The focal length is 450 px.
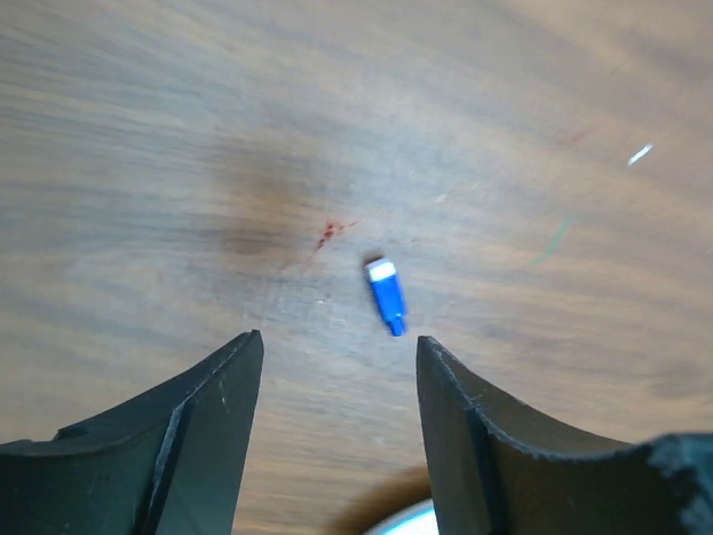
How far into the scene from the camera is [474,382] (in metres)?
0.100

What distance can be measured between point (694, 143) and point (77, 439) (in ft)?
1.034

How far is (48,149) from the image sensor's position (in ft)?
0.608

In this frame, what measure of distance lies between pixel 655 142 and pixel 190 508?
0.923ft

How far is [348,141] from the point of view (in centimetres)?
21.0

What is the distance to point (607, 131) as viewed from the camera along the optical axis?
0.780 ft

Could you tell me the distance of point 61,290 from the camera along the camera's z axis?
200mm

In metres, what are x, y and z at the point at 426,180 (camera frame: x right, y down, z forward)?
(0.035, -0.043, 0.223)

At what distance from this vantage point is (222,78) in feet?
0.631

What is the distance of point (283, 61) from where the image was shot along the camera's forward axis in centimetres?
19.6

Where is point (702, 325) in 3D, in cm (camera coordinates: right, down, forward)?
(22.9, 3.9, 28.9)

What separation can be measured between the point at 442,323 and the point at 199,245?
0.133 metres

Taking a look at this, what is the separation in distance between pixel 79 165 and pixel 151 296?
2.51 inches

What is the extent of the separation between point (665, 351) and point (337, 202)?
24.1 cm

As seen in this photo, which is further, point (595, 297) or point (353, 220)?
point (595, 297)

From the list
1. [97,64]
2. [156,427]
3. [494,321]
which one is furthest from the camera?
[494,321]

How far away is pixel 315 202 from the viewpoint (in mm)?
214

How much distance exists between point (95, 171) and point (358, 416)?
179 millimetres

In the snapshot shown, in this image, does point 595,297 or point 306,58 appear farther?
point 595,297

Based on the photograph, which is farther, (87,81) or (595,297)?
(595,297)

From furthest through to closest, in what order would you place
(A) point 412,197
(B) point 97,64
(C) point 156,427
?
(A) point 412,197 → (B) point 97,64 → (C) point 156,427

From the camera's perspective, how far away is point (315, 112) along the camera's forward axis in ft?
0.669

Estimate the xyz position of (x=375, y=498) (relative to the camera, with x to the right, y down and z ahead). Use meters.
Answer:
(0.012, 0.141, 0.268)
